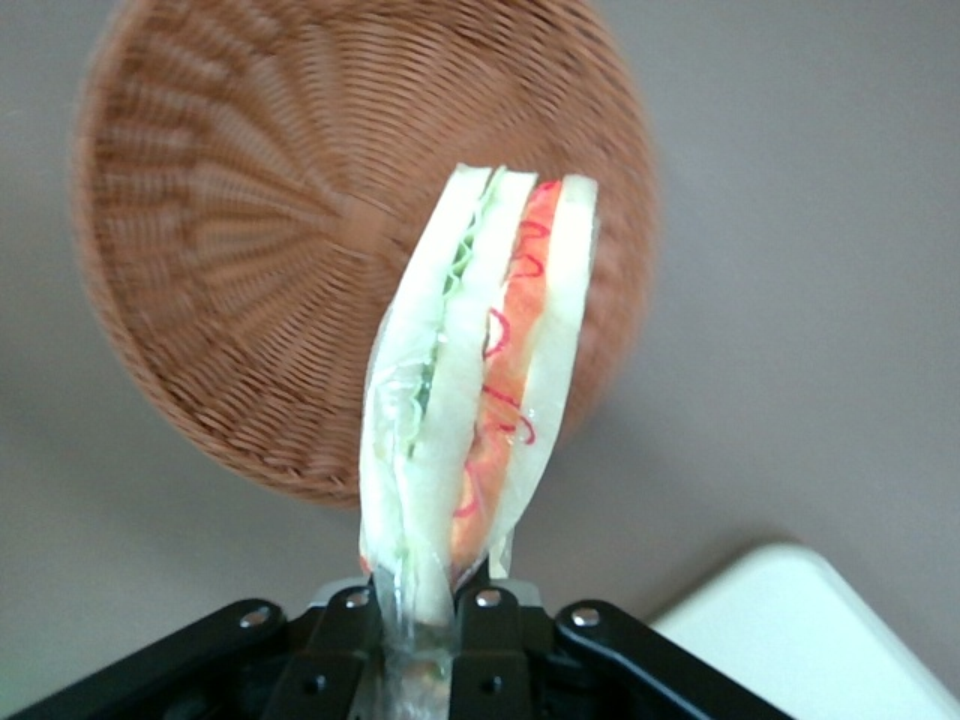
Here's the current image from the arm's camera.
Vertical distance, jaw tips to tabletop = 0.185 metres
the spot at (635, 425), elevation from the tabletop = 0.000 metres
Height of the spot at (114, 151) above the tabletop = 0.044 metres
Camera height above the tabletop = 0.333 metres
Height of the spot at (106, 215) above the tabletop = 0.045 metres
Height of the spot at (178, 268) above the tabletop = 0.019 metres
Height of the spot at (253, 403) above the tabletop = 0.026 metres
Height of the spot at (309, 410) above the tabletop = 0.015 metres
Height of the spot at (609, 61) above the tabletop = 0.058 metres
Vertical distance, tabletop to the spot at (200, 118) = 0.015 metres
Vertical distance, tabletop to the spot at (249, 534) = 0.000 metres
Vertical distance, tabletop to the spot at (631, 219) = 0.058 metres
